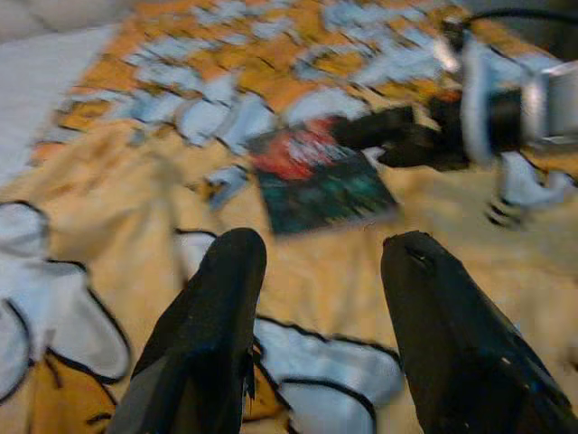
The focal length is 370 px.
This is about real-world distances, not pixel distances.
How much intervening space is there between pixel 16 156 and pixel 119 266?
16.27 inches

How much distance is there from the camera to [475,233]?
13.03 inches

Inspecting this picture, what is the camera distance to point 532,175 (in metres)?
0.364

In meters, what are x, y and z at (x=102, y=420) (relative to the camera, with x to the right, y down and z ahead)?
(-0.147, 0.157, 0.287)

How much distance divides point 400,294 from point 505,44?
685 mm

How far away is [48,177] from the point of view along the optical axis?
16.95 inches

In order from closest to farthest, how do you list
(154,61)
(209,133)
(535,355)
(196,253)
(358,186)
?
1. (535,355)
2. (196,253)
3. (358,186)
4. (209,133)
5. (154,61)

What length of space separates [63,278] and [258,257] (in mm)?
300

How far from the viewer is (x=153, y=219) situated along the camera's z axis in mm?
315

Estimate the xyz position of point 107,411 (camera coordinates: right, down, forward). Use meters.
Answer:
(-0.143, 0.149, 0.285)

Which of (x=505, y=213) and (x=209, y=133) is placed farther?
(x=209, y=133)

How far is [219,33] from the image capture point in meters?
0.851

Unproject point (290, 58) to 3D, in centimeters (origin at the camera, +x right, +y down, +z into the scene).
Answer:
(-0.2, -29.6, 67.8)

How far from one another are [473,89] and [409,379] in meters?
0.228

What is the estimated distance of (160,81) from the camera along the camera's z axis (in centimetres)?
68.0

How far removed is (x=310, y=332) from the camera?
0.276 m

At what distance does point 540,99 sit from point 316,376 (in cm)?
23.4

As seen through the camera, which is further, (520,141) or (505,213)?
(505,213)

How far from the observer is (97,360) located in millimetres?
286

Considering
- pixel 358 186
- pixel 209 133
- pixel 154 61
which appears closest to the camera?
pixel 358 186

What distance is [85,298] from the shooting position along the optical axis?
29.8cm

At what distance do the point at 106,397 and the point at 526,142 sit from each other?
35.5 cm
